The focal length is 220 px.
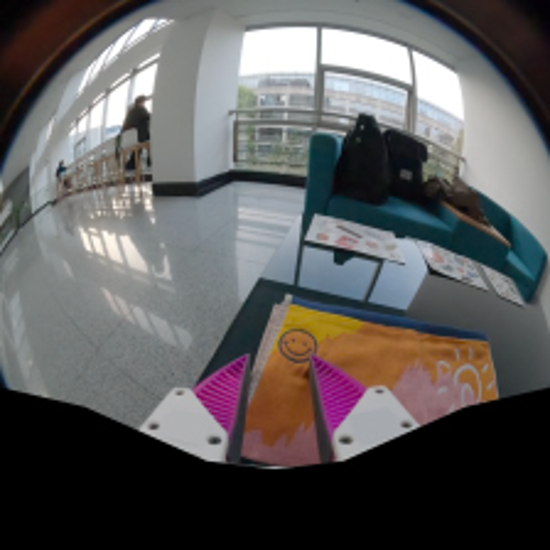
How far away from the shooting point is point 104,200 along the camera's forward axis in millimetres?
2455

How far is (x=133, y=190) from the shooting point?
265.7 centimetres

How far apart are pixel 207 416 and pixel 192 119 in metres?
2.551

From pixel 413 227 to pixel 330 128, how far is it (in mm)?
2195

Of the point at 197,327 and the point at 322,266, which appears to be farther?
the point at 197,327

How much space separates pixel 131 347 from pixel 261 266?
77.4 centimetres

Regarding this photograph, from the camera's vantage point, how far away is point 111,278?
0.991 m

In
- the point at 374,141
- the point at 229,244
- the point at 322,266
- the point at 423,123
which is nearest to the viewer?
the point at 322,266

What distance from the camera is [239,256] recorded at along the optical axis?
1.231 metres

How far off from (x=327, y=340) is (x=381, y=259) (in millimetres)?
235

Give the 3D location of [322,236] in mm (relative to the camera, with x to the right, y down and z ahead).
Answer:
(97, -76, 427)

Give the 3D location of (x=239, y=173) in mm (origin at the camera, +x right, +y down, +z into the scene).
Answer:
(-499, -1401, 2718)

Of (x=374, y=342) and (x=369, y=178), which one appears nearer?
(x=374, y=342)

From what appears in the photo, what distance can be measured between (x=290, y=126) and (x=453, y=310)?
283.7 cm

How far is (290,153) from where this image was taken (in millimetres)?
2512

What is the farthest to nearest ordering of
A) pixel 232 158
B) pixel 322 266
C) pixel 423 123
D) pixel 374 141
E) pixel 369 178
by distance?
1. pixel 232 158
2. pixel 423 123
3. pixel 369 178
4. pixel 374 141
5. pixel 322 266

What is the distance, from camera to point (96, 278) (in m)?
0.979

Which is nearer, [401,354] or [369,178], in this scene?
[401,354]

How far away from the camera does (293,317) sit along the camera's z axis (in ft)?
0.807

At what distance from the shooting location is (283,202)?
2.080 meters

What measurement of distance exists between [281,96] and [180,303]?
2.797m

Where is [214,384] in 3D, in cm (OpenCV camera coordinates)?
(-3.5, 6.3, 10.9)

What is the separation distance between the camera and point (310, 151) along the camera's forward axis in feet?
2.374
